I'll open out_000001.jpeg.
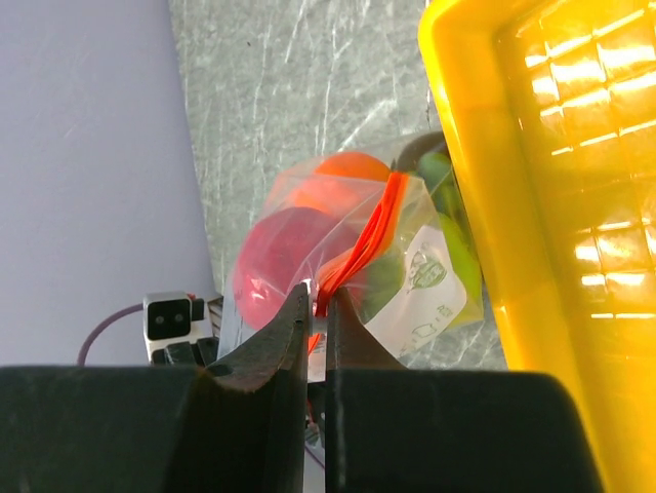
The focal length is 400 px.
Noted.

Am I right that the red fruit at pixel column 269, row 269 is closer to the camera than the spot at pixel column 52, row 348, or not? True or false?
true
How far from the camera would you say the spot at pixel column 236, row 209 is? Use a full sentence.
The distance between the lens and the spot at pixel column 236, row 209 is 63.0 cm.
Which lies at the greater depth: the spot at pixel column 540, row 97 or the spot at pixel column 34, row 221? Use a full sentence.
In this photo, of the spot at pixel column 540, row 97 and the spot at pixel column 34, row 221, the more distant one is the spot at pixel column 34, row 221.
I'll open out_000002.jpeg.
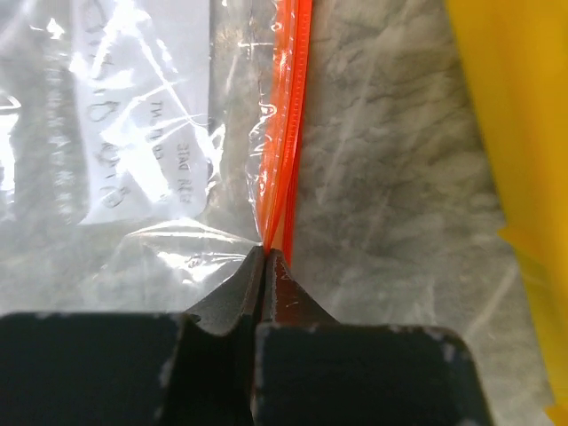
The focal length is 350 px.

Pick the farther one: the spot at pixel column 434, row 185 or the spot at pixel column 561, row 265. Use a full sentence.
Of the spot at pixel column 434, row 185 and the spot at pixel column 561, row 265, the one with the larger depth is the spot at pixel column 434, row 185.
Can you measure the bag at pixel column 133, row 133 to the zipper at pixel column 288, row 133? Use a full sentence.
The direct distance between the bag at pixel column 133, row 133 and the zipper at pixel column 288, row 133 works out to 6.8 cm.
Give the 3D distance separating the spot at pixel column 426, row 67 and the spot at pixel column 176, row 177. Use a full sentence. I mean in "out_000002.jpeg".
The spot at pixel column 426, row 67 and the spot at pixel column 176, row 177 sit about 11.6 cm from each other.
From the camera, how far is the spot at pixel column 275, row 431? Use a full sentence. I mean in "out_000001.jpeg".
The distance from the camera to the spot at pixel column 275, row 431 is 7.2 cm.
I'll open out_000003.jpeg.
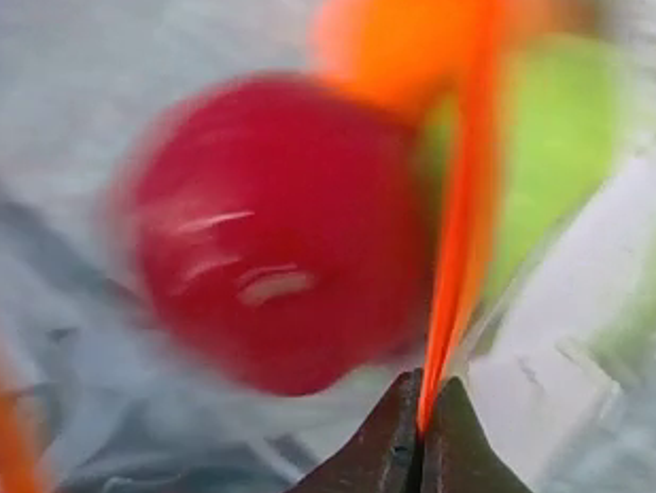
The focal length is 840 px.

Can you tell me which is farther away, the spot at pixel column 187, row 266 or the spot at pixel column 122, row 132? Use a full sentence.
Depth comparison of the spot at pixel column 187, row 266 and the spot at pixel column 122, row 132: the farther is the spot at pixel column 122, row 132.
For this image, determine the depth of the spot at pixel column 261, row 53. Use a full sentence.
The picture puts the spot at pixel column 261, row 53 at a depth of 45.2 cm.
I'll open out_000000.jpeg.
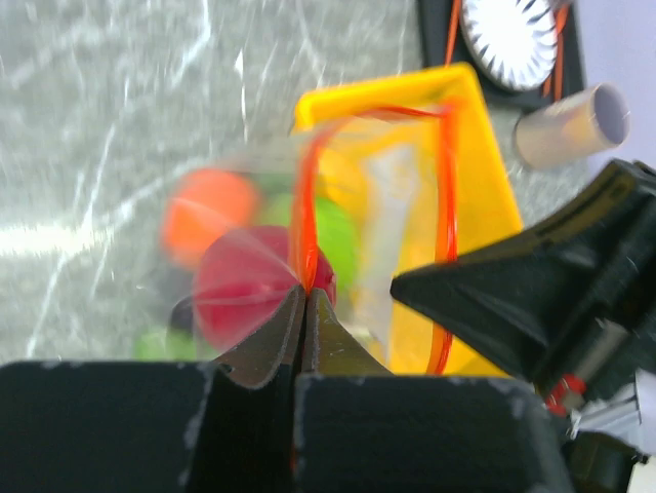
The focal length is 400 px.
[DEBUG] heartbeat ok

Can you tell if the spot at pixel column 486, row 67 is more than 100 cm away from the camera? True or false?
false
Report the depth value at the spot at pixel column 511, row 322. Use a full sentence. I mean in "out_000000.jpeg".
The camera depth at the spot at pixel column 511, row 322 is 18.7 cm.
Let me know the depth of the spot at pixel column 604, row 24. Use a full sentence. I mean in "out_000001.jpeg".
Seen from the camera, the spot at pixel column 604, row 24 lies at a depth of 22.2 cm.
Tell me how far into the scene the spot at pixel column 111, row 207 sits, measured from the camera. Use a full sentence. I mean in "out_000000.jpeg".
Along the camera's viewing axis, the spot at pixel column 111, row 207 is 34.9 cm out.
